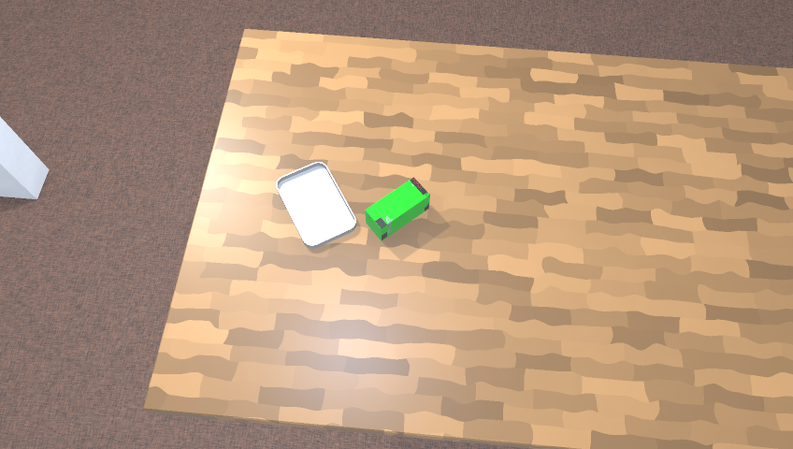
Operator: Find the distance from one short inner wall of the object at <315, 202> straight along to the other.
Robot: 14cm
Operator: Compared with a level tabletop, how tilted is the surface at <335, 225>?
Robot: 0 deg
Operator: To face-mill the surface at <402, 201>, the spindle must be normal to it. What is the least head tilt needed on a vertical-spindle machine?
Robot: 0 deg
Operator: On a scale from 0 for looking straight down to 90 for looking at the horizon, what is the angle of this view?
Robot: 27 deg
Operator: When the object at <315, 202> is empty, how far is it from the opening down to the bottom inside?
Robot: 1cm
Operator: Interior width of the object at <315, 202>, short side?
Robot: 9cm
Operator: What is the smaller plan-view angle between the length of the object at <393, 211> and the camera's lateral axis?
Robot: 38 deg
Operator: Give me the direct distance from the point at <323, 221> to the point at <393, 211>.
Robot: 12cm
